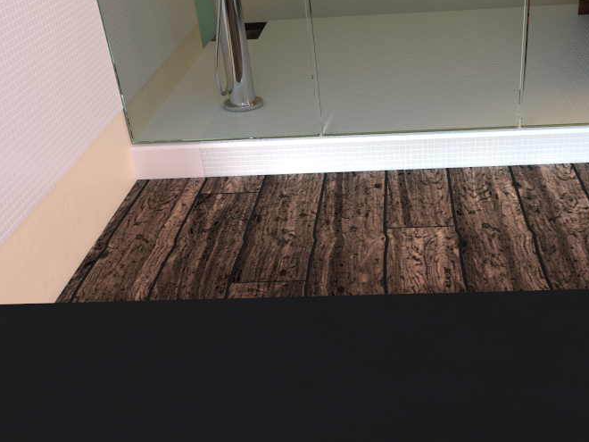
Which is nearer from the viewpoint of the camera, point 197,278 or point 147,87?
point 197,278

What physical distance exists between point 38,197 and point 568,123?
1700 millimetres

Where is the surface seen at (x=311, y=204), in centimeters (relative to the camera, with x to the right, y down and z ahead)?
(6, -5, 258)

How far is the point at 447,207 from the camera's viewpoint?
2465mm

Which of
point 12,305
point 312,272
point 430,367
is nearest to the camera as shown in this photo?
point 430,367

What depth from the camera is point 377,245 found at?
2289 mm

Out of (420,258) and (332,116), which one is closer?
(420,258)

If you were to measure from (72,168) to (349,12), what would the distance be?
98 centimetres

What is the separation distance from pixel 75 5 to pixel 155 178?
682 millimetres

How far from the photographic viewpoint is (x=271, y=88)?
2.69m

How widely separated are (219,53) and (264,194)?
48 cm

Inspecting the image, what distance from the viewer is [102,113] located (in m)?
2.58

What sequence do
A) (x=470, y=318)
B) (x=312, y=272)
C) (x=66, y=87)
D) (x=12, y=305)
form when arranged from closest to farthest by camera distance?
1. (x=470, y=318)
2. (x=12, y=305)
3. (x=312, y=272)
4. (x=66, y=87)

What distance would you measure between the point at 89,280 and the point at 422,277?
3.06 ft

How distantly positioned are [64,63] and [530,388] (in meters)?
2.08

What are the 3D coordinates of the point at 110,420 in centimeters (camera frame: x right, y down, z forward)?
(-11, 12, 49)

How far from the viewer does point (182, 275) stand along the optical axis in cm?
224

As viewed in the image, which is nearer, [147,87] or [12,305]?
[12,305]

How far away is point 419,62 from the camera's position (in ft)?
8.51

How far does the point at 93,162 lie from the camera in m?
2.49

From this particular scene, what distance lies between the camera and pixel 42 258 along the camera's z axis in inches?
83.2

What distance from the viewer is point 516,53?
2.54m

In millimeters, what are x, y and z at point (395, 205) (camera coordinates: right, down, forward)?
(323, -48, 2510)
